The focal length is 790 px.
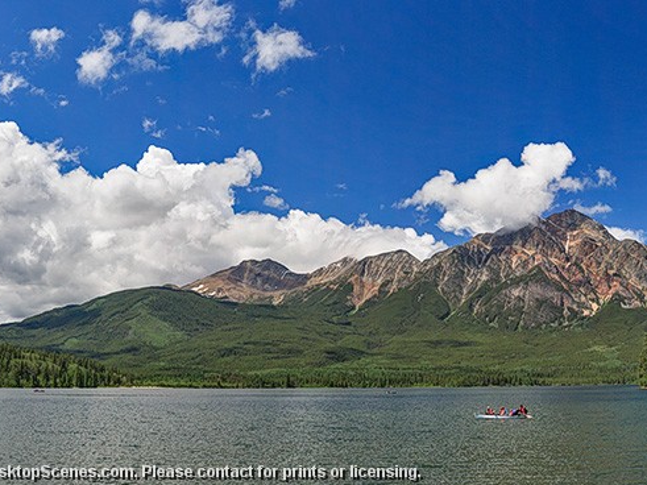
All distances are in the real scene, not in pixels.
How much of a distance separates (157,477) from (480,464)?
1176 inches

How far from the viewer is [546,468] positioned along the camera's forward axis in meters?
71.0

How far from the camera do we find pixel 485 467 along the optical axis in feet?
239

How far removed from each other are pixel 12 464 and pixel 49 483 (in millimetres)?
13044

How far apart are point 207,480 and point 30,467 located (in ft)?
61.2

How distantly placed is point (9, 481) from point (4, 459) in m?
15.7

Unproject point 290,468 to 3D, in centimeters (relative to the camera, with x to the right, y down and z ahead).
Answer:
(-300, 2102, 7357)

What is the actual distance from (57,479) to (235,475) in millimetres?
14953

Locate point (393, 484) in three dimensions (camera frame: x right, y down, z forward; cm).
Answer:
(563, 1937, 6309)

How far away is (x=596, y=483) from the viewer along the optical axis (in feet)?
202

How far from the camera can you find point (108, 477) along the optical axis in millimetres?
68386

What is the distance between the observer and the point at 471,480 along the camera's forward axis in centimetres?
6512

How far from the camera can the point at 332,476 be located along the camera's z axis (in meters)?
67.7

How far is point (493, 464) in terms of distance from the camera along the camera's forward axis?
74.6m

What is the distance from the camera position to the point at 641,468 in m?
68.2

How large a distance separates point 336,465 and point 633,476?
86.5ft

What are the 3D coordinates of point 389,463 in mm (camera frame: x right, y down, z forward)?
(6396, 21285, 75943)

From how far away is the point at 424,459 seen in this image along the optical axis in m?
79.1
